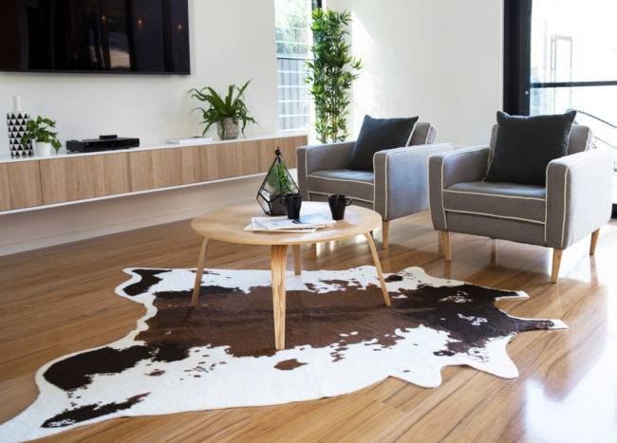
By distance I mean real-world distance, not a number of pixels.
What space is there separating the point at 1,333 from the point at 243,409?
4.29 ft

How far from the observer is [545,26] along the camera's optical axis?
16.5 feet

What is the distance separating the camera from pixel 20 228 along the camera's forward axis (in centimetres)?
416

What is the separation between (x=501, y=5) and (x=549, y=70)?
0.66m

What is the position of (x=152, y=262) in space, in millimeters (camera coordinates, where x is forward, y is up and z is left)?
(3793, -243, 929)

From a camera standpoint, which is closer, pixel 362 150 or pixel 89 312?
pixel 89 312

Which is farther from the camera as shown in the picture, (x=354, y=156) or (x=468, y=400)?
(x=354, y=156)

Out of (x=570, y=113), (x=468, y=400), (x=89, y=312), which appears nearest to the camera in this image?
(x=468, y=400)

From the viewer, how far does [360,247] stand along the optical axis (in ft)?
13.1

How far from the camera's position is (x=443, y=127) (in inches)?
223

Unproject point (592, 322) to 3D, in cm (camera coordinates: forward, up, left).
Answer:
(265, -42, -118)

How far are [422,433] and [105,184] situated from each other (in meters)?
2.98

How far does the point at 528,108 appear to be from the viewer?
5.18 meters

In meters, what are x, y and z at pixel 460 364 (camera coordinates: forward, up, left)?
(2.27, -0.51, -0.54)

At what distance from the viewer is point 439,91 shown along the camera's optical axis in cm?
567

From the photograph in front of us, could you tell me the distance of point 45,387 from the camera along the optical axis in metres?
2.16

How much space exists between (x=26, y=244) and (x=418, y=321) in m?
2.78

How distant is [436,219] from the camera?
12.1ft

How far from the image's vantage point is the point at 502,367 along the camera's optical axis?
7.32ft

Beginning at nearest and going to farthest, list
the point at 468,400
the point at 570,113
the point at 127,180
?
the point at 468,400 < the point at 570,113 < the point at 127,180

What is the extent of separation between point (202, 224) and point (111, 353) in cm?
68

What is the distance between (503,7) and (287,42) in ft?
6.66

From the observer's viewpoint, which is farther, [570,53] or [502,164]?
[570,53]
